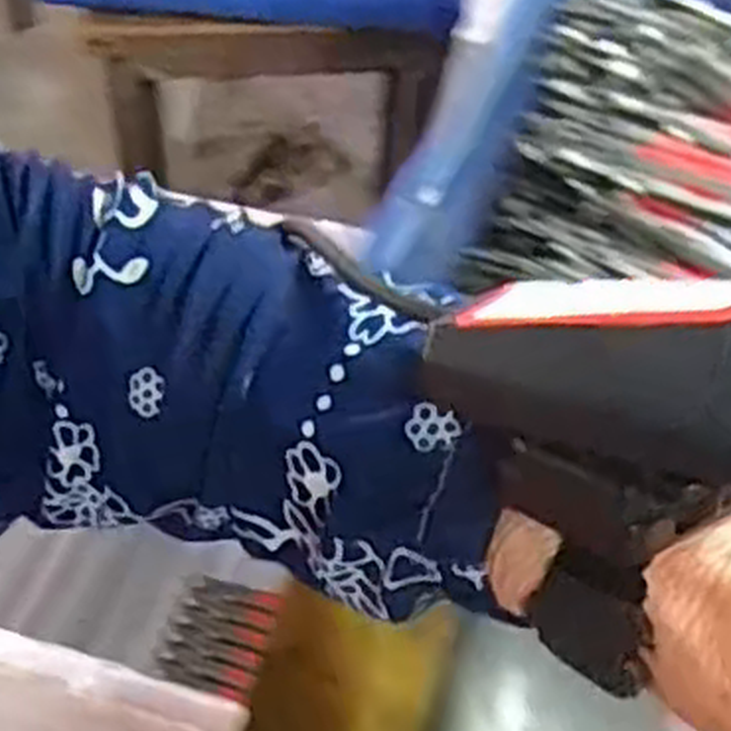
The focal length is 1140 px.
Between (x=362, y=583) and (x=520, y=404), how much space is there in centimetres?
7.2

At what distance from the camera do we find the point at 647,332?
0.206m

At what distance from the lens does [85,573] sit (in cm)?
74.7

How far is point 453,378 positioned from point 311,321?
5.0 cm

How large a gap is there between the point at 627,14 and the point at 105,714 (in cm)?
35.7

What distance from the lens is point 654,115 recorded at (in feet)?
1.484

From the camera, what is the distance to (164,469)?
0.950ft

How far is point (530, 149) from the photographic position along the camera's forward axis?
44.6cm

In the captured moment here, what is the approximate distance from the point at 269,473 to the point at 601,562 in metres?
0.085

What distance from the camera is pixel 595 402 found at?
212mm

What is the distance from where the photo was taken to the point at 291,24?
100.9 cm

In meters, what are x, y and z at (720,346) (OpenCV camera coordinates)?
(0.059, -0.002, 0.200)

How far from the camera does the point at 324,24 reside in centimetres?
101.1

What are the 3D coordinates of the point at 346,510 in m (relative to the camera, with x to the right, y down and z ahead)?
(-0.005, 0.033, 0.260)

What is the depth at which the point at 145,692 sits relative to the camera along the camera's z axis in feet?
1.507

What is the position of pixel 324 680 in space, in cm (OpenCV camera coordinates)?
(-1.2, 9.5, 33.7)
